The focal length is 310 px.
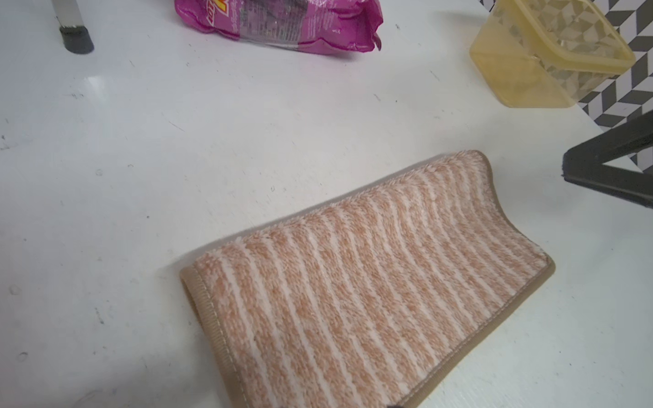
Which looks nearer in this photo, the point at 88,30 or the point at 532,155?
the point at 88,30

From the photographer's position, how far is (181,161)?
0.20m

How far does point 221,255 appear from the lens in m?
0.17

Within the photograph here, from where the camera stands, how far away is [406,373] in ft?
0.57

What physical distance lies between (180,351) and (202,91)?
0.572ft

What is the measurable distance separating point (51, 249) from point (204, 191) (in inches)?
3.25

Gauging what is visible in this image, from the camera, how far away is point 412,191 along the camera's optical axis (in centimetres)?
24.5

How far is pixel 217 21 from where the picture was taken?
0.26 metres

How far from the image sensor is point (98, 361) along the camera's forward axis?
12.8 cm

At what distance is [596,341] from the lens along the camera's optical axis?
0.25 meters

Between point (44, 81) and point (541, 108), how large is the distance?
19.95 inches

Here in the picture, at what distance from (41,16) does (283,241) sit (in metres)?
0.23

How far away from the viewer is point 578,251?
295mm

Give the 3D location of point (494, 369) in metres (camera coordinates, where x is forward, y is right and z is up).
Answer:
(0.201, 0.109, -0.102)

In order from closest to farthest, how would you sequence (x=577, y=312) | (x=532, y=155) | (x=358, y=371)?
(x=358, y=371)
(x=577, y=312)
(x=532, y=155)

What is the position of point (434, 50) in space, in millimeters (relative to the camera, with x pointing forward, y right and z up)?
(395, 127, 171)

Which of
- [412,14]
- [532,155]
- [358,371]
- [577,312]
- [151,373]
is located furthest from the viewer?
[412,14]

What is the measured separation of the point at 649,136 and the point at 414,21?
11.49 inches

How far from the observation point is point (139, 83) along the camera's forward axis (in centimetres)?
21.5

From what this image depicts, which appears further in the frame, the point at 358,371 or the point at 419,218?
the point at 419,218

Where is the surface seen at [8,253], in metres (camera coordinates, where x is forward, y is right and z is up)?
(0.136, -0.154, -0.022)

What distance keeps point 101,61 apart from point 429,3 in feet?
1.40

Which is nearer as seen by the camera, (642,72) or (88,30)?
(88,30)
